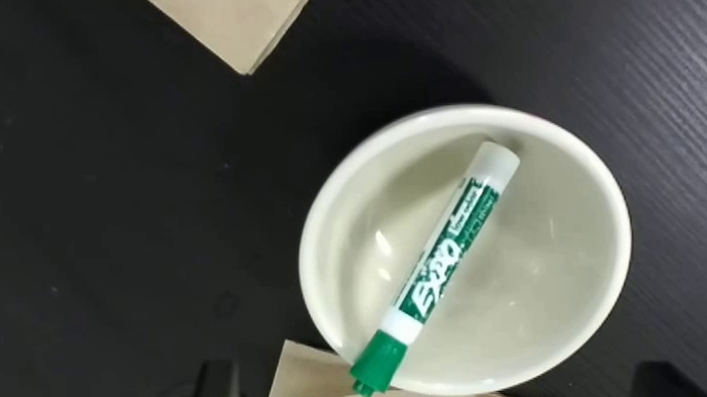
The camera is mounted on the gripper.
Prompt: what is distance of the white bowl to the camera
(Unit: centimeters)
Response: 32.7 cm

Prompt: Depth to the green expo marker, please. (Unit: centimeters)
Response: 29.5 cm

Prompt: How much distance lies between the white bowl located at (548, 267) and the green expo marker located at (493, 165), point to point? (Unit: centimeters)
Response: 6.1 cm

